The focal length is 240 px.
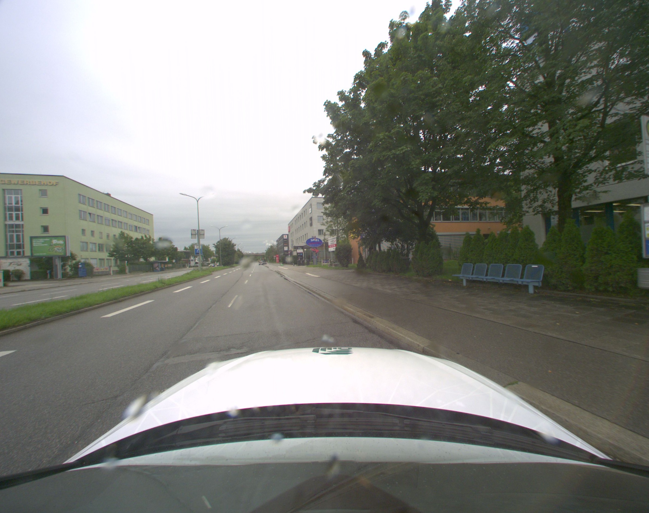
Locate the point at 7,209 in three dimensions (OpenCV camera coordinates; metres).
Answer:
(-58.63, -8.13, 44.25)

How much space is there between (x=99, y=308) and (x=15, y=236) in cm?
6259

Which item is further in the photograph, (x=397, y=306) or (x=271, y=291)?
(x=271, y=291)

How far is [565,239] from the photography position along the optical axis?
237 inches

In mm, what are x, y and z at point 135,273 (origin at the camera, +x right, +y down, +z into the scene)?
(-40311, 3848, 50438)

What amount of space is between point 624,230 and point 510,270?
97.1 inches

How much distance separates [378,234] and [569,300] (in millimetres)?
12684

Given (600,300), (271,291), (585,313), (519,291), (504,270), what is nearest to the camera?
(585,313)

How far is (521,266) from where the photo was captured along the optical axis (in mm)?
6962

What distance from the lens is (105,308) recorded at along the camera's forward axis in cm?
866

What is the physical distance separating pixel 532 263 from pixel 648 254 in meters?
2.12

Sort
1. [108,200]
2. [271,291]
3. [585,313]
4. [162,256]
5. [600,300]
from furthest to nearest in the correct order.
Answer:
[162,256], [108,200], [271,291], [600,300], [585,313]

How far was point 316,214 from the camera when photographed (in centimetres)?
5671

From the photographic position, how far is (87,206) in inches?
2061

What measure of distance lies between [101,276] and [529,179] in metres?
54.4

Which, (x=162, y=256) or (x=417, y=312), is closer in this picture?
(x=417, y=312)

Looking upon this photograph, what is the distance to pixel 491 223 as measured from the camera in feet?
97.9

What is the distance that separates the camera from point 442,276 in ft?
34.1

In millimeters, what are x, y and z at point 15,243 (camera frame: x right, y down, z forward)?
(-56787, -2015, 43986)

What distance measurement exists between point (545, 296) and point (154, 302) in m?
13.2

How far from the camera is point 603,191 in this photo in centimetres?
955

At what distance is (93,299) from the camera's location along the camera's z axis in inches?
360

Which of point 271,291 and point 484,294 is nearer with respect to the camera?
point 484,294
